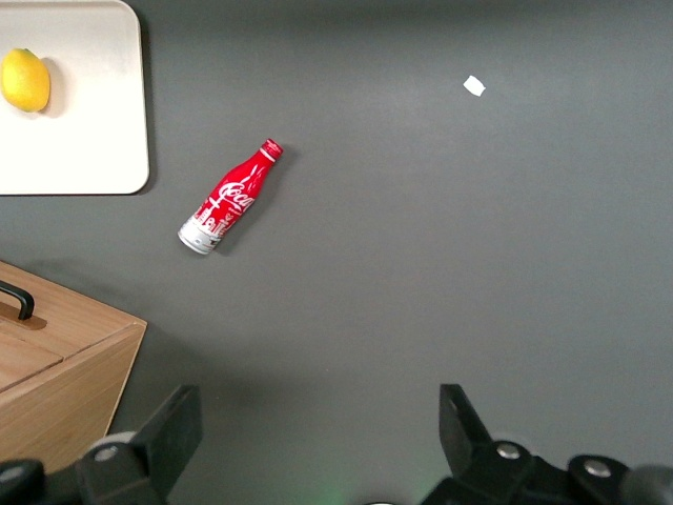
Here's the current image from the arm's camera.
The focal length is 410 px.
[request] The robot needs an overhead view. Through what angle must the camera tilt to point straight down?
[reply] 6 degrees
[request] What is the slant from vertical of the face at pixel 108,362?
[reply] 1 degree
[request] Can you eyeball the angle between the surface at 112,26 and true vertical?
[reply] 89 degrees
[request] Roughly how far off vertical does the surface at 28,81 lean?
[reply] 27 degrees
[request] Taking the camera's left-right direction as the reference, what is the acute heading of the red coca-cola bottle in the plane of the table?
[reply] 48 degrees
